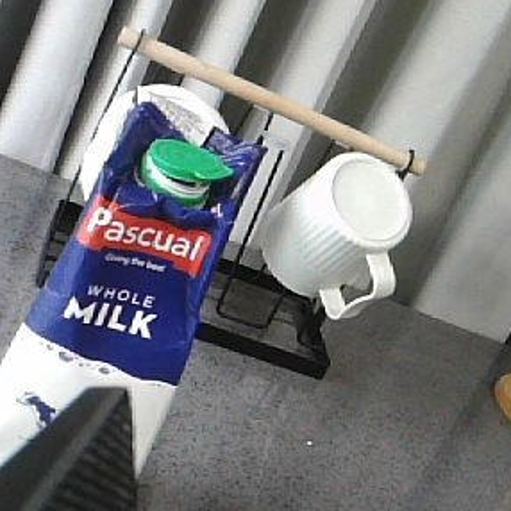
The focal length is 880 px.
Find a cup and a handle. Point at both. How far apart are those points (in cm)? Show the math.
Cup: at (329, 234), depth ~ 59.8 cm
Handle: at (338, 308), depth ~ 64.8 cm
Offset across the image ~ 5.5 cm
Depth offset = 64.8 - 59.8 = 5.0 cm
Straight-line distance = sqrt(offset across the image**2 + depth offset**2) = sqrt(5.5**2 + 5.0**2) = 7.4 cm
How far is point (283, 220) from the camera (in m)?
0.634
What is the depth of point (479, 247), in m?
0.879
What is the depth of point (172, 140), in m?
0.366
